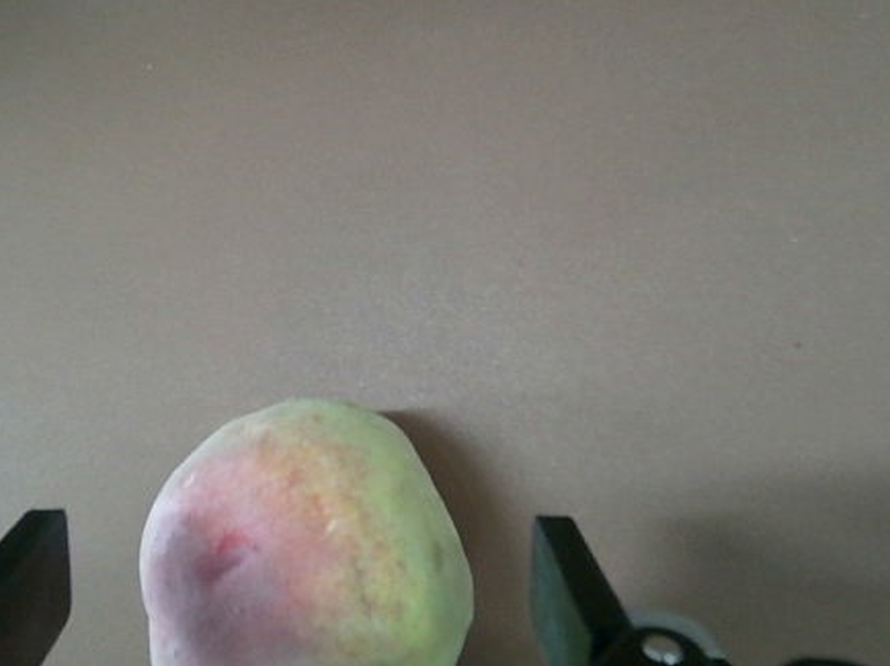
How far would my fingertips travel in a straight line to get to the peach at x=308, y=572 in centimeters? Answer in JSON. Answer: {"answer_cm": 1.3}
